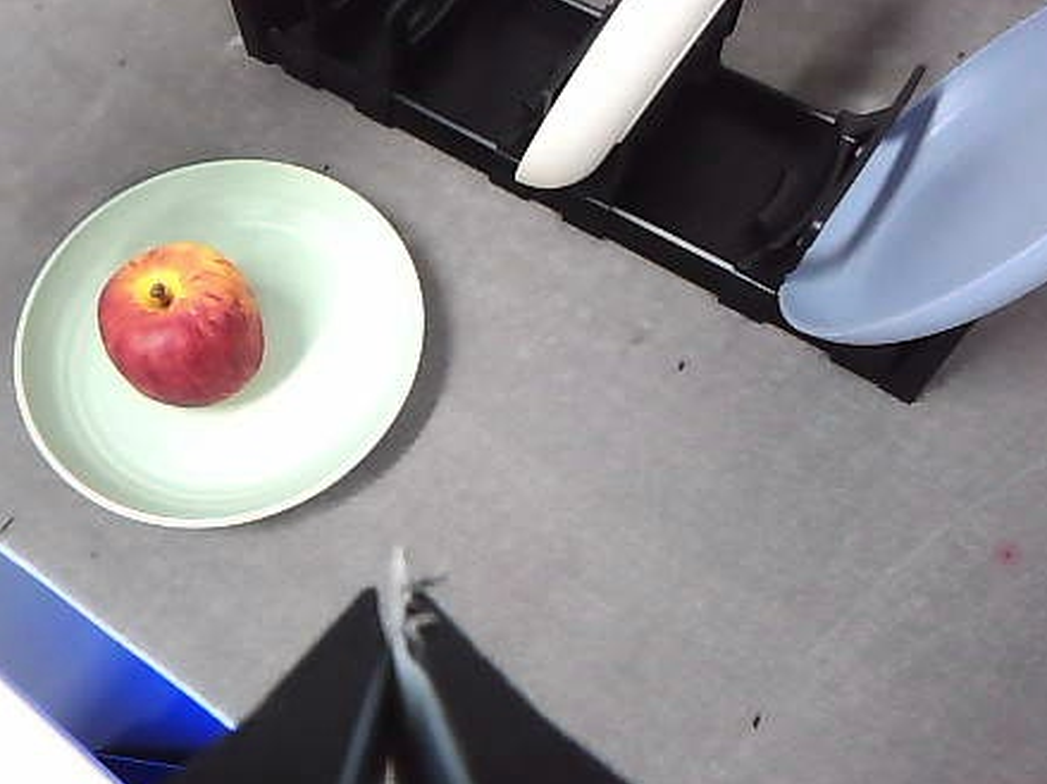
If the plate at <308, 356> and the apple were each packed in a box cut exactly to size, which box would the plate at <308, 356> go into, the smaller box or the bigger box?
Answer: the bigger box
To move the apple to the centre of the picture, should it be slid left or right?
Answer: right
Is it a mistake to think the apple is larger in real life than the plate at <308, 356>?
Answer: yes
